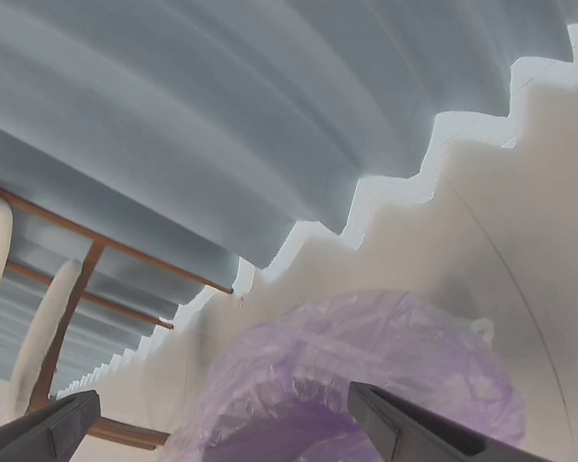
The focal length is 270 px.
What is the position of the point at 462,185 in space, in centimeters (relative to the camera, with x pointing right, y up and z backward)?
(28.6, 7.8, -42.0)

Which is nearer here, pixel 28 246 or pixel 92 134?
pixel 92 134

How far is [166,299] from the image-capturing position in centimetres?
77.8

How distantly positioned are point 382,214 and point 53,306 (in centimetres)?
61.1

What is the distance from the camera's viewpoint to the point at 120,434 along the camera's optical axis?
29.8cm

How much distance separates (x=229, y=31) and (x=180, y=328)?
829 mm

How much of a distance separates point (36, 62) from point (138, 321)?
815 millimetres

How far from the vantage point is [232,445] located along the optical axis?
0.200 m

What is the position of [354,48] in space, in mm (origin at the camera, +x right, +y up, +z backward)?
(92, 232, -317)

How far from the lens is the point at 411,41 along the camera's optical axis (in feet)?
1.207

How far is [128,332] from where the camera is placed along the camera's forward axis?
849 millimetres

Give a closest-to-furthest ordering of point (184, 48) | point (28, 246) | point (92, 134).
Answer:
point (184, 48)
point (92, 134)
point (28, 246)

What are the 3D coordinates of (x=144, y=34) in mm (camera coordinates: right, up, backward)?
(-169, 260, -274)

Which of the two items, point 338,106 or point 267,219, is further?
point 267,219

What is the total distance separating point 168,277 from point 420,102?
74.0cm

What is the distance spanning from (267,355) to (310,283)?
0.353 meters

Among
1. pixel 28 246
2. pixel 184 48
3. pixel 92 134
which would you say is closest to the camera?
pixel 184 48

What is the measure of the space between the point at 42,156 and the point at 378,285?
0.677 meters

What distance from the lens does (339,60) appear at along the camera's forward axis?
323mm

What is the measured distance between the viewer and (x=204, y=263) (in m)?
0.648

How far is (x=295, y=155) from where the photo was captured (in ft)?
1.397

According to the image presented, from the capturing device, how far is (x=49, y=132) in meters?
0.323

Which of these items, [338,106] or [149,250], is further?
[149,250]
